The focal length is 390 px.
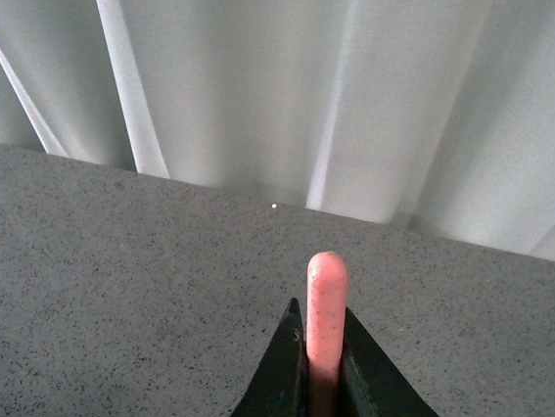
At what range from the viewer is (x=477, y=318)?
32.6 cm

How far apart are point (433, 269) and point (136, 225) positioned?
29.0 centimetres

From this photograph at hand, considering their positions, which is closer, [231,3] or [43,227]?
[231,3]

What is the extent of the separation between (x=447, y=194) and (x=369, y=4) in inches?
8.00

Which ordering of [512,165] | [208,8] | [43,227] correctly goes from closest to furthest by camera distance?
[208,8] < [512,165] < [43,227]

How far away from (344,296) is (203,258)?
29.7cm

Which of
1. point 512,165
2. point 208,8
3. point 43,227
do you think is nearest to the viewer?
point 208,8

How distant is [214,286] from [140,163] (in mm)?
182

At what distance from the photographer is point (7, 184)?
42.8cm

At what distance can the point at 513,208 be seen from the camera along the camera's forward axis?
0.35m

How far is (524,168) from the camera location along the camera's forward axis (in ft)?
1.05

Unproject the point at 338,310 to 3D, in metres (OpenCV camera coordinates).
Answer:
(0.012, 0.020, 0.077)

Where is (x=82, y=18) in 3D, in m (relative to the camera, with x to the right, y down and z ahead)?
(-0.179, -0.175, 0.359)

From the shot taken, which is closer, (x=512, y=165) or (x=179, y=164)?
(x=512, y=165)

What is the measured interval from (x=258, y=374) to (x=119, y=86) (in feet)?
1.16

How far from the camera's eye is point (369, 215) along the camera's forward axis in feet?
1.32

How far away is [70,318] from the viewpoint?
0.32 meters

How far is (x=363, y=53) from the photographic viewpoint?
0.908ft

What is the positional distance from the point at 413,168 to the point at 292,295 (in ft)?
0.52

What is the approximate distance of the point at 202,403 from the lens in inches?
10.64

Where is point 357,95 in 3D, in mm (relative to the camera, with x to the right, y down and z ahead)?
(62, -87, 303)

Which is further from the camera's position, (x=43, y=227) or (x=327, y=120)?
(x=43, y=227)

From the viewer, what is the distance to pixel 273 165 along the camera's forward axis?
42.4 cm
